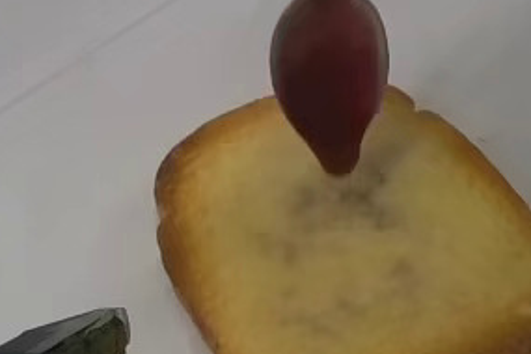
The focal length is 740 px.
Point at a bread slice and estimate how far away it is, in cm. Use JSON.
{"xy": [371, 300], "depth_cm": 19.7}
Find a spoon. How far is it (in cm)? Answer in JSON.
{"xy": [330, 56], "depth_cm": 16.5}
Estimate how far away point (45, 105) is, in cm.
30.7
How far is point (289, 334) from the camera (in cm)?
19.3
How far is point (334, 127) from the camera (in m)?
0.18
